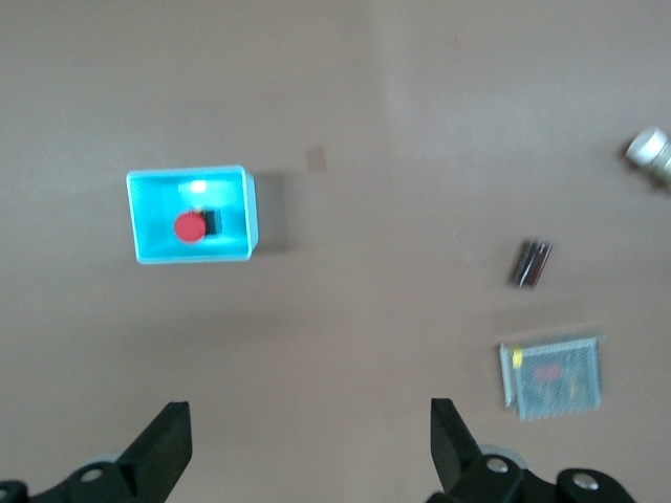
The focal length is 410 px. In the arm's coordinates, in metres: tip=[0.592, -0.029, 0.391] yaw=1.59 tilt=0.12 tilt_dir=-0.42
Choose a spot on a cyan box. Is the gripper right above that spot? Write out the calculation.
Cyan box: at (247, 215)
Going straight down, the gripper lands at: (345, 244)
Gap right in the picture ≈ -0.115 m
Gap up in the picture ≈ 0.048 m
Picture right, in the arm's axes = (cos(yaw), sin(yaw)) = (cos(1.59), sin(1.59)) = (-0.019, 1.000)
Picture up, in the arm's axes = (-sin(yaw), cos(yaw)) = (-1.000, -0.019)
Move = gap right × picture right + gap up × picture up = -0.115 × (-0.019, 1.000) + 0.048 × (-1.000, -0.019) = (-0.046, -0.116) m
Goal = tip + move = (0.592, -0.029) + (-0.046, -0.116) = (0.546, -0.145) m
Distance to move = √((-0.046)² + (-0.116)²) = 0.125 m
Lined up (within 0.02 m)? 0.125 ≥ 0.02, so no
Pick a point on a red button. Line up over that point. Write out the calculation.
Red button: at (191, 227)
Going straight down, the gripper lands at: (345, 244)
Gap right in the picture ≈ -0.183 m
Gap up in the picture ≈ 0.036 m
Picture right, in the arm's axes = (cos(yaw), sin(yaw)) = (cos(1.59), sin(1.59)) = (-0.019, 1.000)
Picture up, in the arm's axes = (-sin(yaw), cos(yaw)) = (-1.000, -0.019)
Move = gap right × picture right + gap up × picture up = -0.183 × (-0.019, 1.000) + 0.036 × (-1.000, -0.019) = (-0.033, -0.184) m
Goal = tip + move = (0.592, -0.029) + (-0.033, -0.184) = (0.559, -0.213) m
Distance to move = √((-0.033)² + (-0.184)²) = 0.187 m
Lined up to begin with (within 0.02 m)? 0.187 ≥ 0.02, so no
